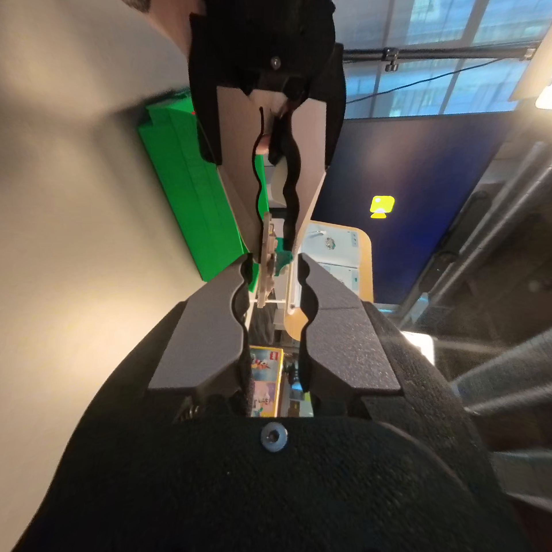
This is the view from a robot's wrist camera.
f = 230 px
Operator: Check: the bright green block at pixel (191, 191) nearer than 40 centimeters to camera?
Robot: Yes
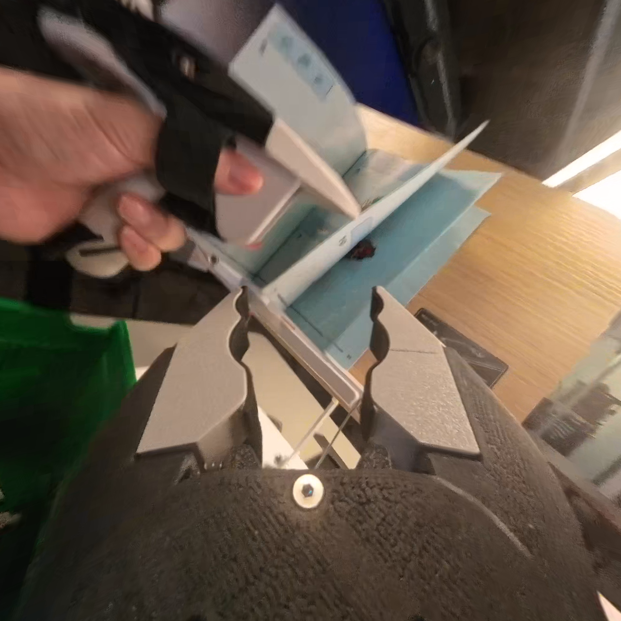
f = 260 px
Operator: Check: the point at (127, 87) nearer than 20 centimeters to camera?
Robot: Yes
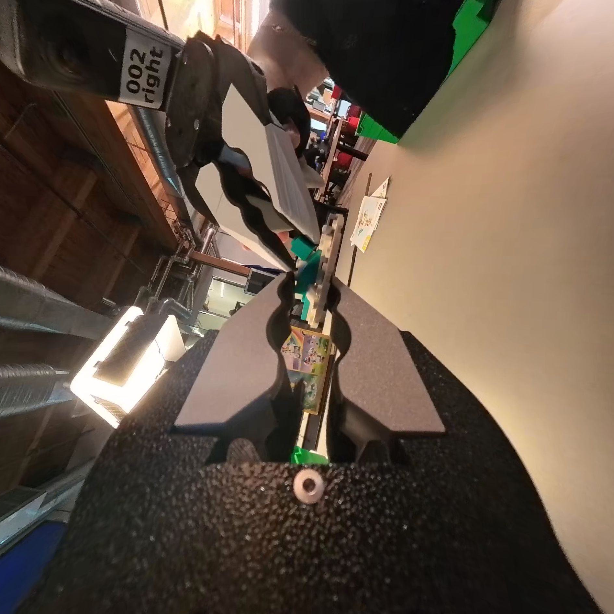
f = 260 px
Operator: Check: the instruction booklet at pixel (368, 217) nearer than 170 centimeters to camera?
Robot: Yes
